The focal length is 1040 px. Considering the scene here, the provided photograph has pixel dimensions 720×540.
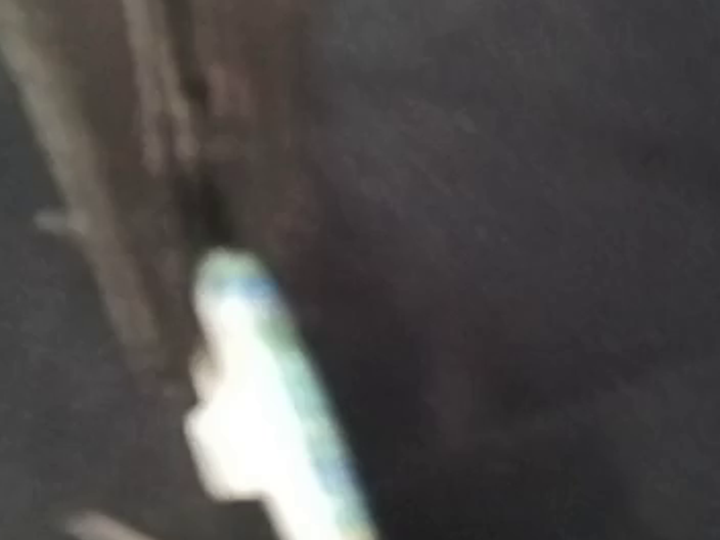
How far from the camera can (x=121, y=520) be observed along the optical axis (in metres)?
0.17

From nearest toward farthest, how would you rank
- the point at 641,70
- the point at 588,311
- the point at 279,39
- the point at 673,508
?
the point at 279,39 < the point at 673,508 < the point at 588,311 < the point at 641,70

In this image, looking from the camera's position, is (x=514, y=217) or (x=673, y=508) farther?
(x=514, y=217)

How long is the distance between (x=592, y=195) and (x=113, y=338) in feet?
0.32

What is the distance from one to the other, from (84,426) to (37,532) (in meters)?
0.02

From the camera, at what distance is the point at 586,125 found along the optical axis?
0.715 feet

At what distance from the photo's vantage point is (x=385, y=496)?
0.16 meters

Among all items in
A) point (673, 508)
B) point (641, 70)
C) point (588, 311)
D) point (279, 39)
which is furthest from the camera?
point (641, 70)

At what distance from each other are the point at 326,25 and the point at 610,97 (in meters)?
0.08

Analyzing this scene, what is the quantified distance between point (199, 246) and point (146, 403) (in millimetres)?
121

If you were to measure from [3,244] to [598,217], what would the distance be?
0.415 feet

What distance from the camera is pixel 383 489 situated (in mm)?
165

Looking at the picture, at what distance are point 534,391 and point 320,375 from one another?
3.8 cm

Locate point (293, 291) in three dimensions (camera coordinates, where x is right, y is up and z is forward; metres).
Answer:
(-0.013, -0.004, 0.199)

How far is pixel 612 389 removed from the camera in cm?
17.0

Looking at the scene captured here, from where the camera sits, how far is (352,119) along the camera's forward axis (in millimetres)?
233

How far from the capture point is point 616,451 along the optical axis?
16.0 centimetres

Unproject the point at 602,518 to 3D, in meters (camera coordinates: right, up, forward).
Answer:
(0.037, -0.038, 0.153)

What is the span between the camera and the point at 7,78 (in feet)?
0.89

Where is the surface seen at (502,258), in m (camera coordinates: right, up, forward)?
(0.027, 0.002, 0.195)

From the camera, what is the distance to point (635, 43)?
9.29 inches

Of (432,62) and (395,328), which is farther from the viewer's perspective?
(432,62)

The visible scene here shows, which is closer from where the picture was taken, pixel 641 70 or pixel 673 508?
pixel 673 508
